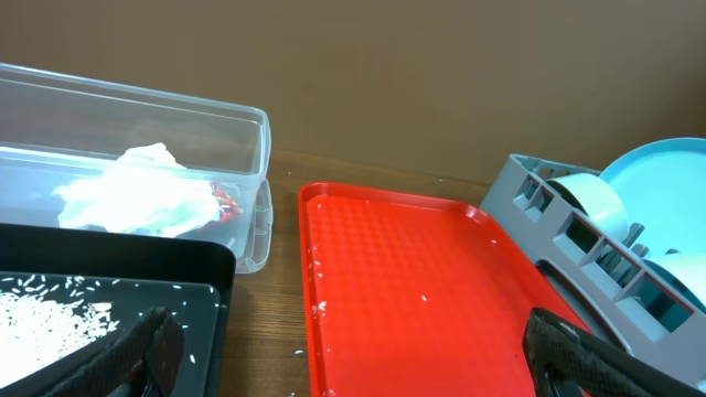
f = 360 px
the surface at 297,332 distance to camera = 302 millimeters
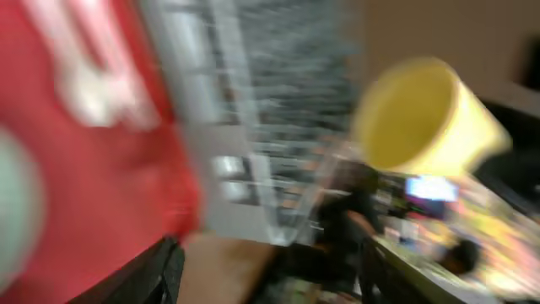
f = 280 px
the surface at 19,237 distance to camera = 184 millimeters
